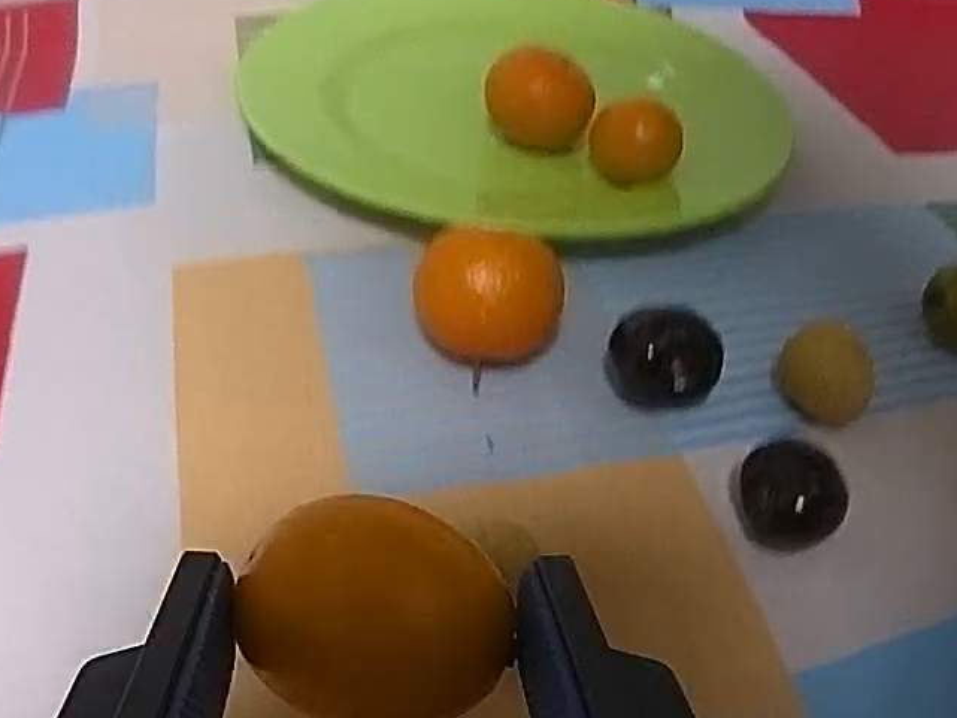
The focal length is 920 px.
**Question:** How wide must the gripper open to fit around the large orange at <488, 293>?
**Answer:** ~3.9 centimetres

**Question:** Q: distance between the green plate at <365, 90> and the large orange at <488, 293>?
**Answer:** ~16.3 centimetres

